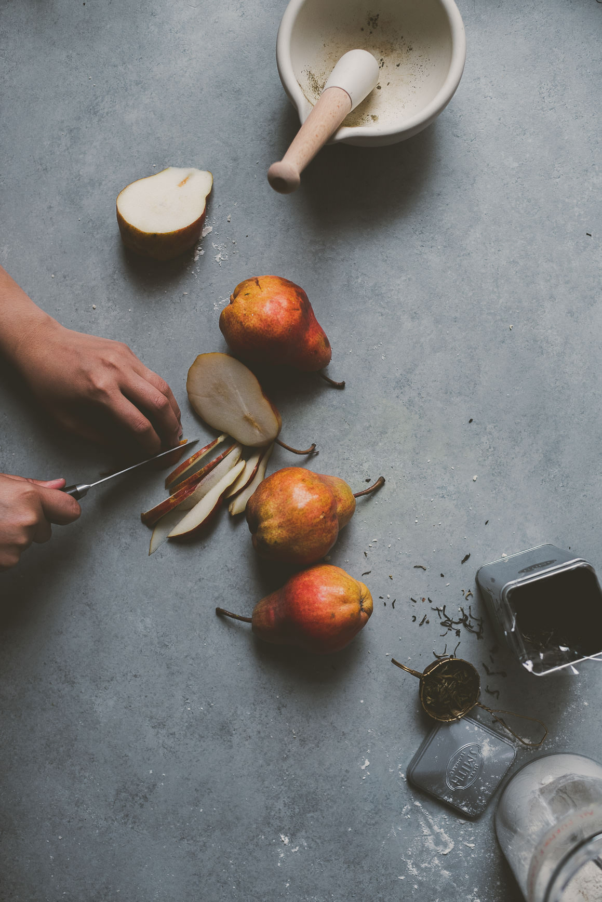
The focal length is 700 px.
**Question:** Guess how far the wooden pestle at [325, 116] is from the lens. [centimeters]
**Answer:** 48.5cm

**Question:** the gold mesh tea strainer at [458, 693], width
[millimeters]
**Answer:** 46mm

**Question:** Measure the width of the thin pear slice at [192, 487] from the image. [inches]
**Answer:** 0.7in

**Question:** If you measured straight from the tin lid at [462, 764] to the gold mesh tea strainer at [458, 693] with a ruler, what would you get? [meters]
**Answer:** 0.051m

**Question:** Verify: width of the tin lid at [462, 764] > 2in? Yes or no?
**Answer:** Yes

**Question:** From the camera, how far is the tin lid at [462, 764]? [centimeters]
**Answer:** 51.6cm

